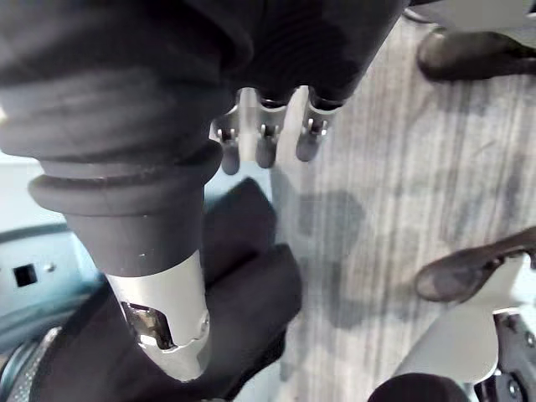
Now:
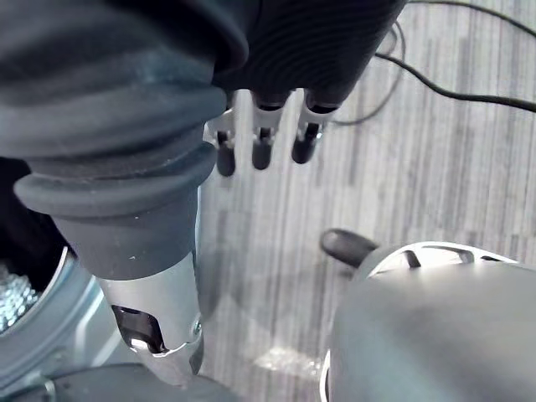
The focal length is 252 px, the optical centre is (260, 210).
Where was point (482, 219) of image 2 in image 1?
out of view
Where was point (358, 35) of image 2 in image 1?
on the gripper
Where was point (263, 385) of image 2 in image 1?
out of view
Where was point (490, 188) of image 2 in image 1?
out of view
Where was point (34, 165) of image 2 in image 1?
on the gripper
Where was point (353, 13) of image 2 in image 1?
on the gripper
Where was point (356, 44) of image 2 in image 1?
on the gripper
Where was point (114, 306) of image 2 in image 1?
on the gripper
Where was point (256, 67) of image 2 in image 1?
on the gripper
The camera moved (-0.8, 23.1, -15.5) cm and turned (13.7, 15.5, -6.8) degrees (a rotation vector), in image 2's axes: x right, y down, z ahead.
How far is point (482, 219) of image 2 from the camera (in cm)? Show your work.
Match in image 1: out of view, so can't triangulate
Estimated depth ~ 51.8 cm
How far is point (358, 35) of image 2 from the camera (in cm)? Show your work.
Match in image 1: it moves with the camera, so can't triangulate
Estimated depth ~ 6.0 cm
